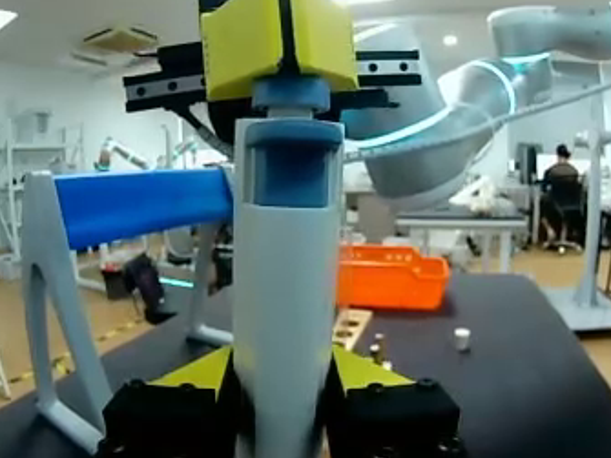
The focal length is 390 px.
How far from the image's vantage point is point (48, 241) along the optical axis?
261 millimetres

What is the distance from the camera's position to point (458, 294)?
755mm

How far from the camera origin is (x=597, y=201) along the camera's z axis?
2.01 meters

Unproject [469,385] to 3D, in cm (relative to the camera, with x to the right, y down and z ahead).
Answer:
(20.5, 19.6, 42.4)

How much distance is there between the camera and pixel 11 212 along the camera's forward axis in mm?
3456

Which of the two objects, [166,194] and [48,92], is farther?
[48,92]

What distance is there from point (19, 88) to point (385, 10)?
442.6 cm

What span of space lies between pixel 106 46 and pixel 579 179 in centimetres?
585.2

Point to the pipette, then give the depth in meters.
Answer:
(283, 292), 0.085 meters

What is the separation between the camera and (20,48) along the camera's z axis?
3173 mm

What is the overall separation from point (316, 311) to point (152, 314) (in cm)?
181.5

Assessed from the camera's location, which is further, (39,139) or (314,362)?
(39,139)

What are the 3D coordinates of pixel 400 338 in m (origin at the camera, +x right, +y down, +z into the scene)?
(0.150, 0.173, 0.582)

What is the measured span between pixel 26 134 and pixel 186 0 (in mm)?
2608

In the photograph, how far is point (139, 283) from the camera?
1677 millimetres

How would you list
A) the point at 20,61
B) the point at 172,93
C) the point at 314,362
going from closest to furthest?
the point at 314,362 < the point at 172,93 < the point at 20,61

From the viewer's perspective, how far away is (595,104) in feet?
6.68

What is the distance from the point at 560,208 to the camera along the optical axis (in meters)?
3.92
